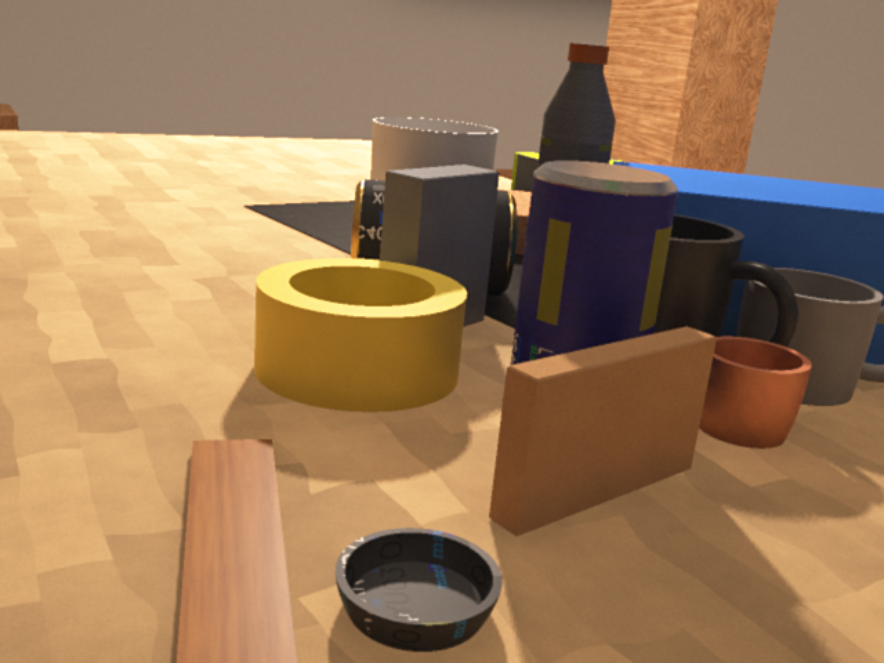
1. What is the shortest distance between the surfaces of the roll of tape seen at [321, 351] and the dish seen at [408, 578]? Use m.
About 0.126 m
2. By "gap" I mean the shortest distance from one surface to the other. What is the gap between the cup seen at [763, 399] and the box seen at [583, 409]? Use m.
About 0.037 m
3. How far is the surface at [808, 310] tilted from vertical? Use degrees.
About 0°
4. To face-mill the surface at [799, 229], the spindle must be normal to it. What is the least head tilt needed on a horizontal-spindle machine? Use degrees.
About 0°
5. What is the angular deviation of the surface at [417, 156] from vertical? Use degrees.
About 1°
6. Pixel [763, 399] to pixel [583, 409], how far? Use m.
About 0.127 m
